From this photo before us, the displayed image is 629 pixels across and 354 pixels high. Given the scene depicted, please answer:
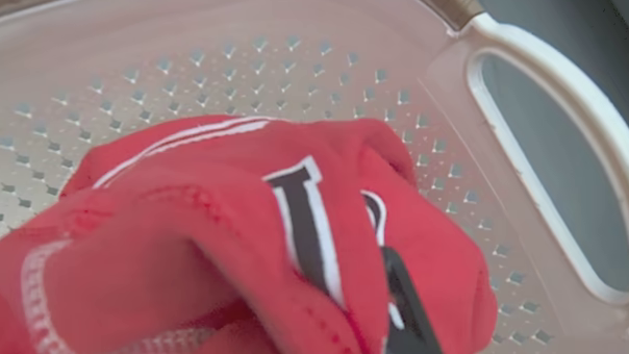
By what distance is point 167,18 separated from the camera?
0.19 meters

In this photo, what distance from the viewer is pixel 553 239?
0.17m

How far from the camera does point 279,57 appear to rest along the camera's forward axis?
218 mm

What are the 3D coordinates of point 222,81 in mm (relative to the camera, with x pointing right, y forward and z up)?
(-38, 228, 40)

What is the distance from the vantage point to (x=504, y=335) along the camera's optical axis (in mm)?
205

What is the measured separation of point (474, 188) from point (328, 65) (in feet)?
0.26

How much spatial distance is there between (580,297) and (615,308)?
0.53 inches

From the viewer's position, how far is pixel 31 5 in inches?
6.45

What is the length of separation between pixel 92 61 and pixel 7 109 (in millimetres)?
36

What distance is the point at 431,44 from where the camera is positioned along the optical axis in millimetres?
184

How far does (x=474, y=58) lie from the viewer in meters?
0.17

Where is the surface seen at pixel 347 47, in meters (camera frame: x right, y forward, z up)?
(0.014, 0.207, 0.051)

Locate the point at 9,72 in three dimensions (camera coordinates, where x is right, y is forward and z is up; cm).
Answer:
(-10.0, 18.1, 3.4)

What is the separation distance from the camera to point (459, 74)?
0.595ft

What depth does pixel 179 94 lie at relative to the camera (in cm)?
22.5

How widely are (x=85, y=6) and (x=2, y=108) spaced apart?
0.175 ft

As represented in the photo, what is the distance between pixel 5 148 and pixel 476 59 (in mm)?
182
